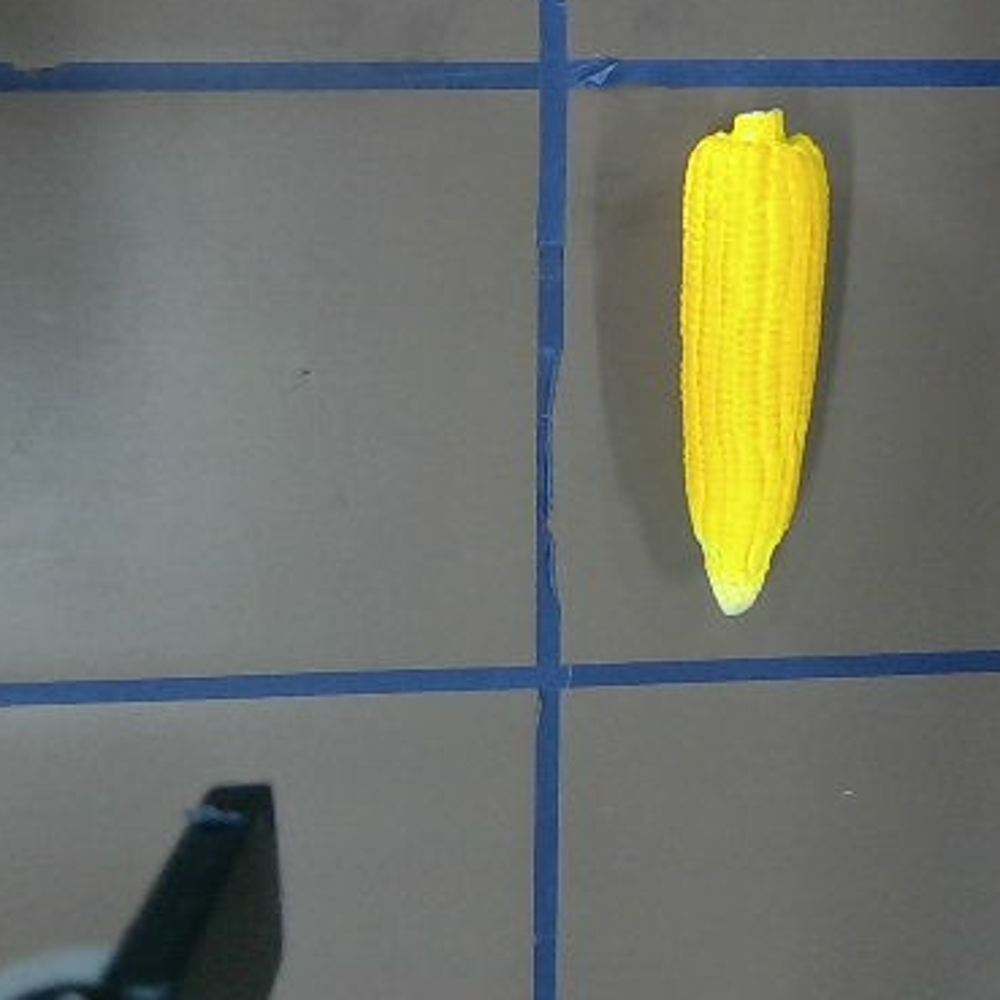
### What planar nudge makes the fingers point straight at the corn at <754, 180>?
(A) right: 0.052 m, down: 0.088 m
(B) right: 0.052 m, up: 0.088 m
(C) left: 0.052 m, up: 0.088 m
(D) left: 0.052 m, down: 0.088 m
B

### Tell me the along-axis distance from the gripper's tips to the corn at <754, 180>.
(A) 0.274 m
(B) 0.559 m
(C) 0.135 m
A

